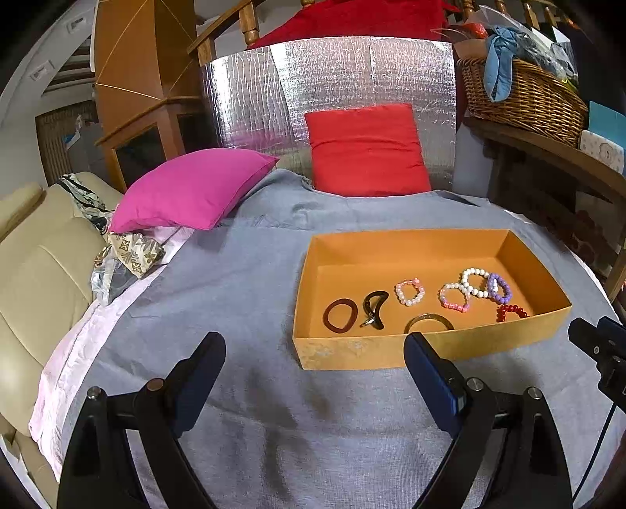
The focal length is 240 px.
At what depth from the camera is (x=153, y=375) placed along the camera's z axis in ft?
0.846

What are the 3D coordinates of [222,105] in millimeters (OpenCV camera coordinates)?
(-366, -661, 760)

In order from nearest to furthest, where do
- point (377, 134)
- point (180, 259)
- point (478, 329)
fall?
point (478, 329), point (180, 259), point (377, 134)

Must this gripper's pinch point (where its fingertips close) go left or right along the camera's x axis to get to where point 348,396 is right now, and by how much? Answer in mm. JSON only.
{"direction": "right", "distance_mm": 37}

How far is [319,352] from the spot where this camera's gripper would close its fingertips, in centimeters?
11.0

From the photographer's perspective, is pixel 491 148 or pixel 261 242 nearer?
pixel 261 242

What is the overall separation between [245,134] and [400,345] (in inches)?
37.52

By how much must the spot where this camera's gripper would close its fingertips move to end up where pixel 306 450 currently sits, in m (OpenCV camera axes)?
(-0.006, 0.139, 0.052)

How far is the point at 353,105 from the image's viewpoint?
75.0 cm

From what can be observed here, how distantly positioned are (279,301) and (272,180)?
0.372m

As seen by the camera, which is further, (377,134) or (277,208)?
(377,134)

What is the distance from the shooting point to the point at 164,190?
0.427 m

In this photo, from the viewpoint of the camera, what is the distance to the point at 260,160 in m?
0.609

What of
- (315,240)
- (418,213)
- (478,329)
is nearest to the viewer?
(478,329)

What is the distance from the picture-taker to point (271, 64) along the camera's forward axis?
25.72 inches

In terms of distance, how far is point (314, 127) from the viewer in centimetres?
77.2

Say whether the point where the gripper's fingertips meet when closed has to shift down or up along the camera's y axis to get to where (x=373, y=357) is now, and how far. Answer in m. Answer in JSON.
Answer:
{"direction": "down", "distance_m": 0.055}

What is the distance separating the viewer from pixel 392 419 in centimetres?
19.4

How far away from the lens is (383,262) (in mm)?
387

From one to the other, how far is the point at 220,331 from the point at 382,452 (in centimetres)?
26.0

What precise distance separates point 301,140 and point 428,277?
0.771 meters

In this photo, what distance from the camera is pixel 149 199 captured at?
1.399 ft

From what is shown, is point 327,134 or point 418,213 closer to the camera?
point 418,213

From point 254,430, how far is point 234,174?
0.500m

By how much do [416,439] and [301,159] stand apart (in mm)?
976

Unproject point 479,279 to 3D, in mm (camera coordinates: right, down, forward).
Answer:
(264, 16, 313)

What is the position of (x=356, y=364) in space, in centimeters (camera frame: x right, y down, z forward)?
(4.7, 10.2, 23.9)
